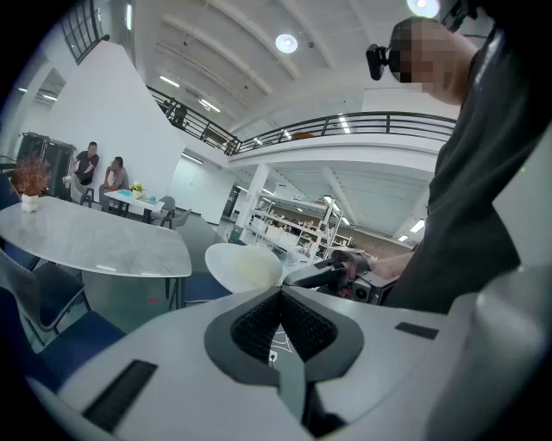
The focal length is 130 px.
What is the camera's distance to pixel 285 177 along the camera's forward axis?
14.228 ft

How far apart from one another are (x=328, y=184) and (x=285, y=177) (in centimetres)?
150.3

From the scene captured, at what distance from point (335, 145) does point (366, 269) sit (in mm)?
2294

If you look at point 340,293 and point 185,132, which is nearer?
point 340,293

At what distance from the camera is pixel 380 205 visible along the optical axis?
3.180 metres

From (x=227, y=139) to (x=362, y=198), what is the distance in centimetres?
527.9

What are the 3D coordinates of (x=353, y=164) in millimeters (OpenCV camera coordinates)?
(1151, -879, 1748)

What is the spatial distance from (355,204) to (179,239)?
4646 millimetres

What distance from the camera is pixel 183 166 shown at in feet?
14.455

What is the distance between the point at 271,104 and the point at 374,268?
20.598 feet

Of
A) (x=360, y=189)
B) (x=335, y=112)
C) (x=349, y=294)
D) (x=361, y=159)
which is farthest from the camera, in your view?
(x=335, y=112)

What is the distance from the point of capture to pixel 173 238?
0.752 meters

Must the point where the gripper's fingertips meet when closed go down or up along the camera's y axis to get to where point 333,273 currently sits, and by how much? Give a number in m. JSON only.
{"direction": "down", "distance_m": 0.030}

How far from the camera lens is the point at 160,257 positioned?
49.4cm

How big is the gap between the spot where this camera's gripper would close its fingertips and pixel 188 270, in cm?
61.7

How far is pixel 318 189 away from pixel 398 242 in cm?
428.5

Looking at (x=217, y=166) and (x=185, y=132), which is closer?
(x=185, y=132)

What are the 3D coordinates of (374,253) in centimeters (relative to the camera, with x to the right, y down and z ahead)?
(432.3, 143.4, 497.4)

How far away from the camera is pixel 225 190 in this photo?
5.778 m

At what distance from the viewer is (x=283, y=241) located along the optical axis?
249.9 cm

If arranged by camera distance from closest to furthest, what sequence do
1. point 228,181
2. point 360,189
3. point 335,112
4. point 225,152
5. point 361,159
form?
point 361,159 < point 360,189 < point 335,112 < point 225,152 < point 228,181

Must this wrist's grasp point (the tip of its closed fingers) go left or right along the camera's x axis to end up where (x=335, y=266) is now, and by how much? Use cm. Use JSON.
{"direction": "right", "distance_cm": 8.7}

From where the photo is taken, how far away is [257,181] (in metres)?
3.150

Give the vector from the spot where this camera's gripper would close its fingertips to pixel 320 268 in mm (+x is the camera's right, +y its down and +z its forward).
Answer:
(61, 24, 92)

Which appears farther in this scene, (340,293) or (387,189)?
(387,189)

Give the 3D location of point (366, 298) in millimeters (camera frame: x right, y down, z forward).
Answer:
(124, 107, 145)

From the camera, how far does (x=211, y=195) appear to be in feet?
17.830
